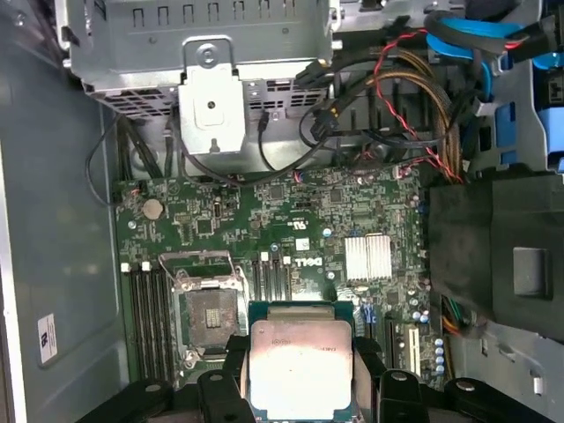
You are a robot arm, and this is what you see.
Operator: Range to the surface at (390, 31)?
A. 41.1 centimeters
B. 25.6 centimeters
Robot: B. 25.6 centimeters
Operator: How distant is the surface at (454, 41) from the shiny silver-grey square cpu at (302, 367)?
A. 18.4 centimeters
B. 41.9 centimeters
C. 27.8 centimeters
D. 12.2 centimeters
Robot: A. 18.4 centimeters
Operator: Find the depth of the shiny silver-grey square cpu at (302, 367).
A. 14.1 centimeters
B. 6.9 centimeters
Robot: A. 14.1 centimeters
